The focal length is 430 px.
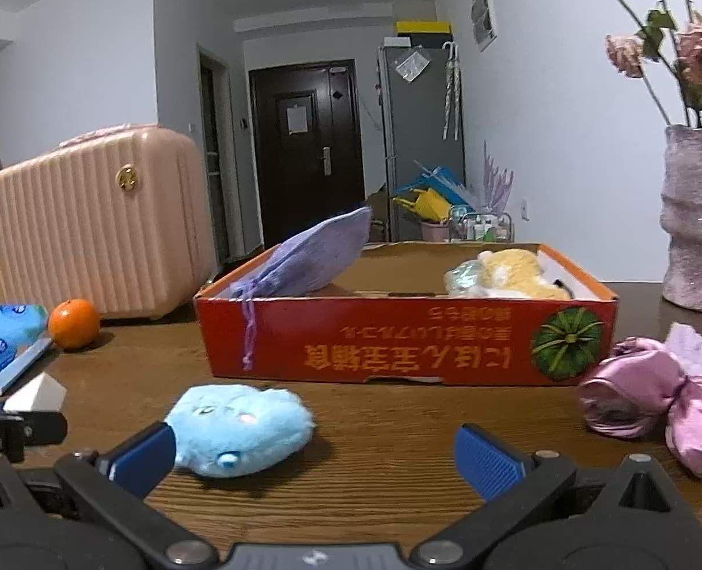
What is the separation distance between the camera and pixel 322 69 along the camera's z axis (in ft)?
14.292

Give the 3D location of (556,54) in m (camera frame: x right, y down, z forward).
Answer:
(0.732, -0.824, 1.233)

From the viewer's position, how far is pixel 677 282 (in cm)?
46.2

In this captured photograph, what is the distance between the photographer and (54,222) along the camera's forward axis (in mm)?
442

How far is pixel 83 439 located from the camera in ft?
0.823

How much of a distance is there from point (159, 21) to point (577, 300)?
3109 mm

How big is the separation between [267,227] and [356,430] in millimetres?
4752

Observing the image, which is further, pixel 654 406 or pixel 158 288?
pixel 158 288

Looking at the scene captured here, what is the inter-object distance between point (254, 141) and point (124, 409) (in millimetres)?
4710

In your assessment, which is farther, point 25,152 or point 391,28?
point 391,28

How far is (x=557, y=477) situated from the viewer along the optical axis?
0.076 m

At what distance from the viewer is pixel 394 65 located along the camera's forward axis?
2.733m

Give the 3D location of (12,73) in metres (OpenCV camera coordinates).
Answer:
(-2.542, -1.745, 2.247)

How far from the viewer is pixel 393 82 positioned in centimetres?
277.0

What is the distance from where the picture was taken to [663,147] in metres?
0.763

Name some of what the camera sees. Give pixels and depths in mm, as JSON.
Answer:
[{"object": "yellow plush", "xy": [518, 270], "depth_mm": 369}, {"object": "red cardboard box", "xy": [402, 348], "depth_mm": 309}, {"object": "purple drawstring pouch", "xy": [316, 259], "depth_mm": 348}, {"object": "wooden table", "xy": [402, 429], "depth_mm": 264}, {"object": "blue plush toy", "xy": [239, 429], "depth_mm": 210}]

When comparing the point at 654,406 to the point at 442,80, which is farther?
the point at 442,80

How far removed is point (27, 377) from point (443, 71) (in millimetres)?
3051
